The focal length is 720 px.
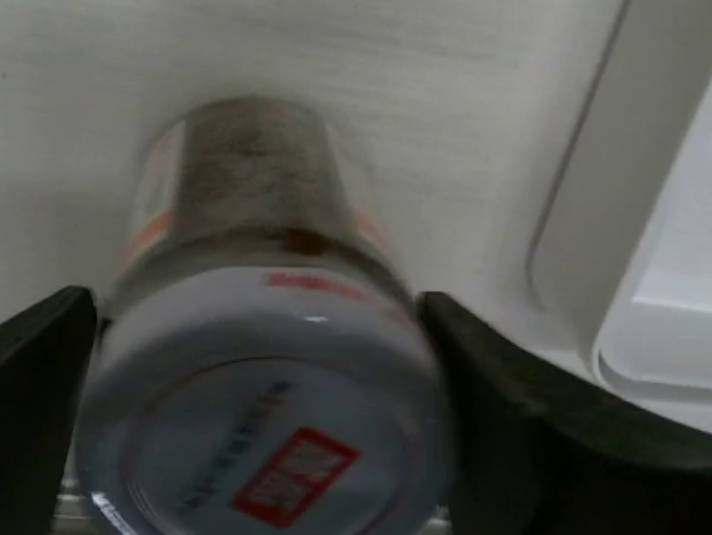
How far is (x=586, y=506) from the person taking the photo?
0.072 meters

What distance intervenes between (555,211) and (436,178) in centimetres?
3.5

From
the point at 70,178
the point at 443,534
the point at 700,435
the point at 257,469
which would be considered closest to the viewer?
the point at 700,435

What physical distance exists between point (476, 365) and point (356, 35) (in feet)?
0.319

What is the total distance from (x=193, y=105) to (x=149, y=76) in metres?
0.013

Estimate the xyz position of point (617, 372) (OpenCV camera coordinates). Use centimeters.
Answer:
(6.5, 2.6, 18.9)

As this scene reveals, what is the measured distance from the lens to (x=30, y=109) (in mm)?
169

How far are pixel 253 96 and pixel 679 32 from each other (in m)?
0.097

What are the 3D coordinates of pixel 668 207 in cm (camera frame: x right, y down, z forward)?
(6.7, -1.3, 16.2)

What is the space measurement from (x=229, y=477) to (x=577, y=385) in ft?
0.171

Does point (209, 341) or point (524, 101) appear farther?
point (524, 101)

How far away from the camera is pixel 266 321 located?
9.9 cm

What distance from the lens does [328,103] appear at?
0.181 meters

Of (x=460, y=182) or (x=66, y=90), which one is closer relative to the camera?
(x=66, y=90)

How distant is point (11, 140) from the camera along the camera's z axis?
0.564ft

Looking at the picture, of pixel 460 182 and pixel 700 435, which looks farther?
pixel 460 182

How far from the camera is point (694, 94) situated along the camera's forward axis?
152 mm

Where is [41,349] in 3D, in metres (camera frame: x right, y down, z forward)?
(-0.053, 0.014, 0.117)

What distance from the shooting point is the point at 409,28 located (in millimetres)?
174

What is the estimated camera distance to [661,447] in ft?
0.243

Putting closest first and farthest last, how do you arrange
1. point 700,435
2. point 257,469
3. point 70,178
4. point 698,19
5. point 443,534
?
1. point 700,435
2. point 257,469
3. point 698,19
4. point 70,178
5. point 443,534

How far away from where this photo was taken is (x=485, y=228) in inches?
8.16

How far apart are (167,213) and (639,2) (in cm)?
12.3
